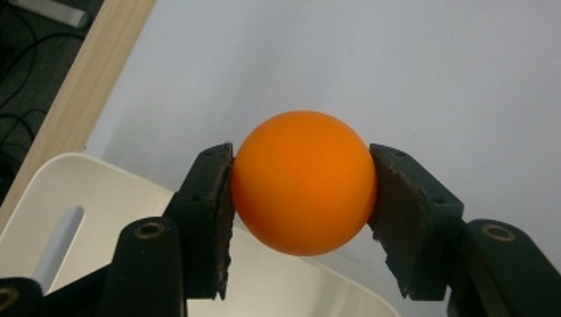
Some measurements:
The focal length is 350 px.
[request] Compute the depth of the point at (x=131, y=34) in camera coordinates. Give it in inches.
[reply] About 17.3 in
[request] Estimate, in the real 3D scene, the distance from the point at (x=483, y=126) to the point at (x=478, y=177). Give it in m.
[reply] About 0.047 m
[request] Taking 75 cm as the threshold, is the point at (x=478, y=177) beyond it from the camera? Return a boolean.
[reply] False
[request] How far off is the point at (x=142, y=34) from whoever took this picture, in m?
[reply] About 0.413 m
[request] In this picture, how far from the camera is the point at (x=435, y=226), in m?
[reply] About 0.065 m
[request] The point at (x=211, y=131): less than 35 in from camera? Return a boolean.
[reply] True
